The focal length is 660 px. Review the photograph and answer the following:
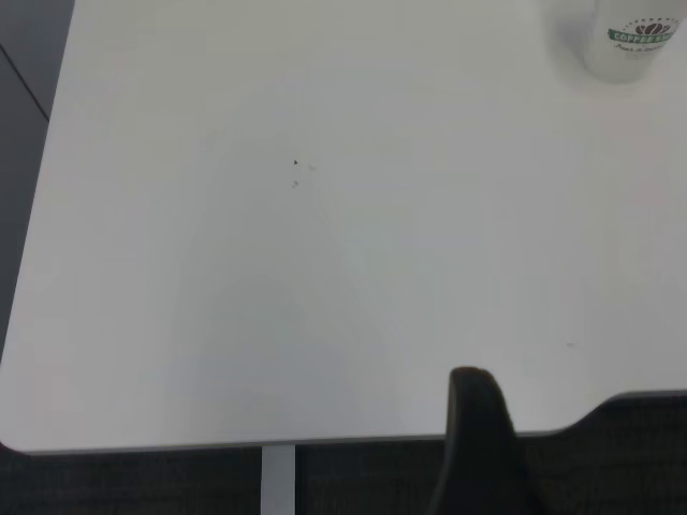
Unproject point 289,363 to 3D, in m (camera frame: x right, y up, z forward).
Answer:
(-0.045, -0.073, 0.486)

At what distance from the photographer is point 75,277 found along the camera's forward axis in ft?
1.71

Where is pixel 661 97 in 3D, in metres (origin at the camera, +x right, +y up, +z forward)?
(0.277, 0.150, 0.592)

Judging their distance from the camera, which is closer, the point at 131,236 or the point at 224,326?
the point at 224,326

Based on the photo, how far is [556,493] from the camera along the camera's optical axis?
1.28m

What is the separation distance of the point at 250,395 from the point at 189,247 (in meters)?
0.14

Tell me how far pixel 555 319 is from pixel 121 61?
1.488 ft

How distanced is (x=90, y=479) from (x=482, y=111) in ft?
3.74

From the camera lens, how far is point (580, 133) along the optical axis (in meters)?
0.58

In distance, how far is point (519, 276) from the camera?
0.52m

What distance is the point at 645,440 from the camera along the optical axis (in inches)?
51.77

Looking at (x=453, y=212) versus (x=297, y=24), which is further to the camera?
(x=297, y=24)

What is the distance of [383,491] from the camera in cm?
129.5

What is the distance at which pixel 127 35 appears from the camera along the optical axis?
0.64 m

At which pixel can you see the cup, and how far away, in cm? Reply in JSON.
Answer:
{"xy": [633, 45], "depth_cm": 55.8}

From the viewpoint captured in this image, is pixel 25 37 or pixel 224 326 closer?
pixel 224 326

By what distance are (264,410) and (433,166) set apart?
0.25 meters

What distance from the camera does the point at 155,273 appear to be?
1.714ft
